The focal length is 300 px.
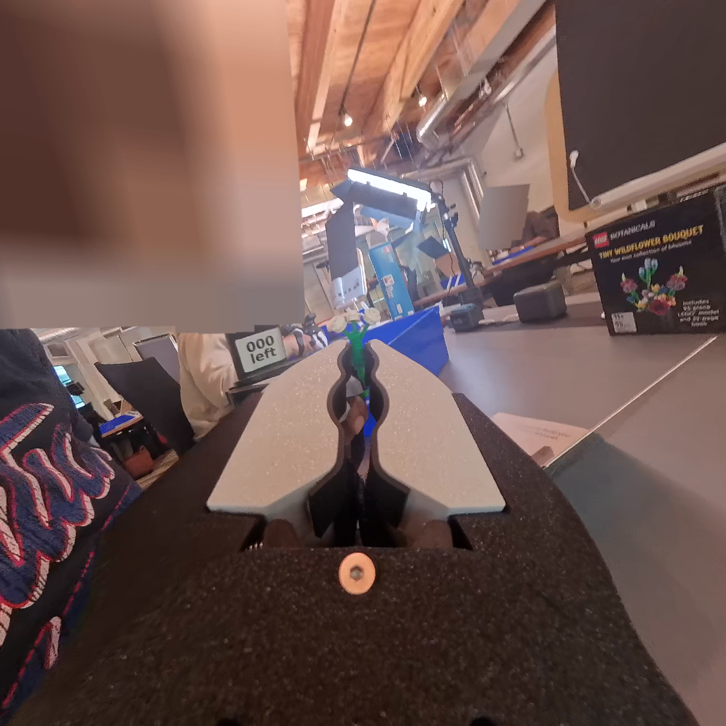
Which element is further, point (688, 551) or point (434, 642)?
point (688, 551)

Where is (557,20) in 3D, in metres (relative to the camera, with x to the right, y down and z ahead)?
(0.282, -0.495, 0.440)

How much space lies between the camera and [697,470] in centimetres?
17.3

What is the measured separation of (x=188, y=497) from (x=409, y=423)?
0.06 metres

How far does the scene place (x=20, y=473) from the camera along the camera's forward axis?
176mm

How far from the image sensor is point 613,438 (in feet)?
0.73

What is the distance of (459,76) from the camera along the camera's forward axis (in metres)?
3.28

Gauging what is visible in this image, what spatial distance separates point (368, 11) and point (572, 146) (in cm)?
398.5

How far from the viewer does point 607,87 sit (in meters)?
0.40

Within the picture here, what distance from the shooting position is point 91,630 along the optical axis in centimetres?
4.7

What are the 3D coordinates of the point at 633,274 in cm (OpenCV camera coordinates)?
(30.0, -9.8, 33.8)

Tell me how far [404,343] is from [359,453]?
197 mm

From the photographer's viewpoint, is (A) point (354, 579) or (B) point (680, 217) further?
(B) point (680, 217)

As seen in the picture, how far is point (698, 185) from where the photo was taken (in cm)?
61.5

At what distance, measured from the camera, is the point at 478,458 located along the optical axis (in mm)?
75

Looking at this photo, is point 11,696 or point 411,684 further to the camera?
point 11,696

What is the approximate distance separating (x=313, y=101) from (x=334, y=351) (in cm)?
435.7

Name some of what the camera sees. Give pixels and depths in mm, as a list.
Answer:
- blue bin (420, 337): 462 mm
- white buds (337, 323): 137 mm
- Lego set box (659, 270): 316 mm
